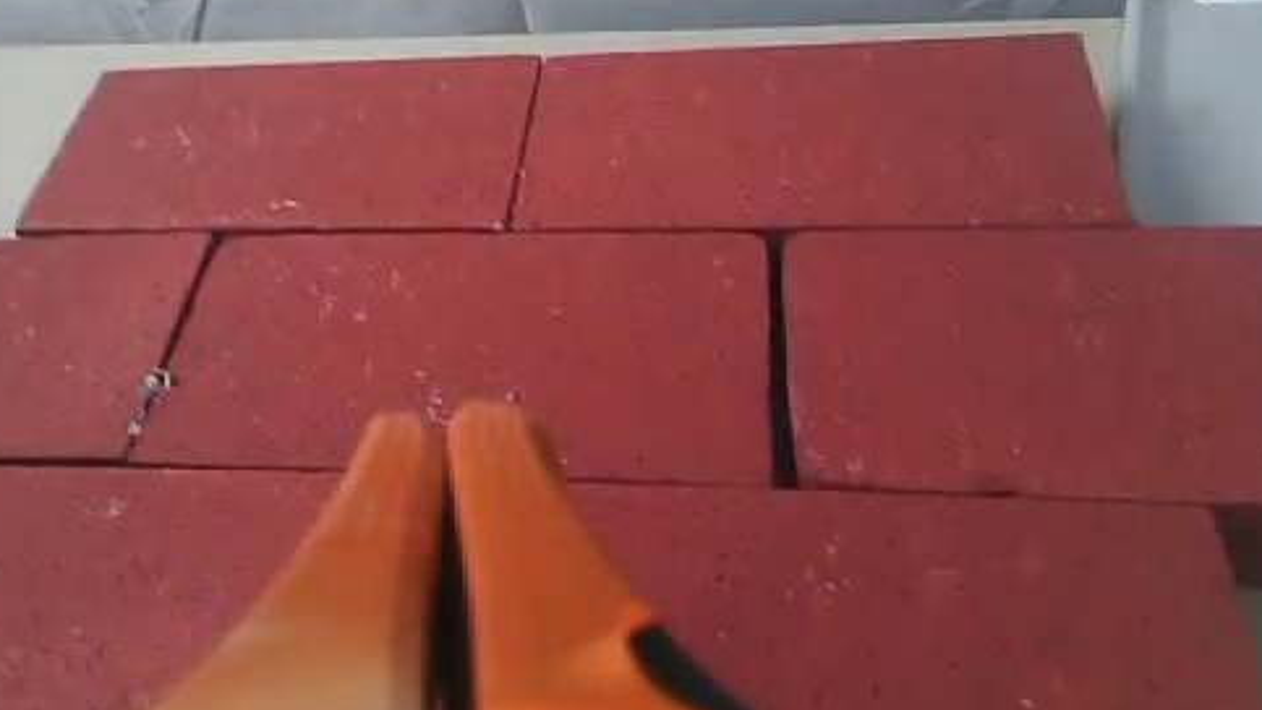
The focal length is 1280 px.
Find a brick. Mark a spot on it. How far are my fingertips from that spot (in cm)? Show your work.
Where the fingertips would meet: at (452, 506), depth ≈ 12.0 cm
Brick: at (907, 134), depth ≈ 53.7 cm
Forward = object depth - fingertip depth = 53.7 - 12.0 = 41.7 cm
Right of the fingertips ≈ 18.7 cm
Down from the fingertips ≈ -4.5 cm
Total distance = √(forward² + right² + down²) = √(41.7² + 18.7² + (-4.5)²) = 45.9 cm
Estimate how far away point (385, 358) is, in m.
0.502
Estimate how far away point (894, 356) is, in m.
0.457
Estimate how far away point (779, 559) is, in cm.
40.9
